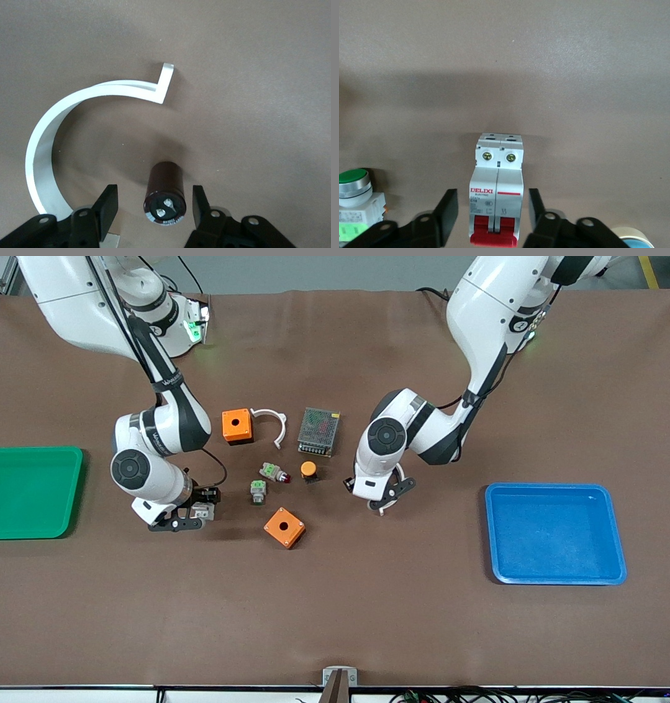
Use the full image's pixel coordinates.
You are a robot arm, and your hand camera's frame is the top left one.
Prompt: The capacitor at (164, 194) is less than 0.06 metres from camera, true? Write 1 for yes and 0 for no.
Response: 0

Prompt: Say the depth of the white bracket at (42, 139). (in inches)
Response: I'd estimate 6.0 inches.

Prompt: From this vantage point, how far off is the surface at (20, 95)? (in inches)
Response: Approximately 6.4 inches.

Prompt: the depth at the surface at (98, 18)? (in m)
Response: Roughly 0.145 metres from the viewpoint.

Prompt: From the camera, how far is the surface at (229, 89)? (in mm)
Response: 156 millimetres, roughly.

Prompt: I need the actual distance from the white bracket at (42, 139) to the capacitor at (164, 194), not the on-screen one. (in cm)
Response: Just about 10.1 centimetres.

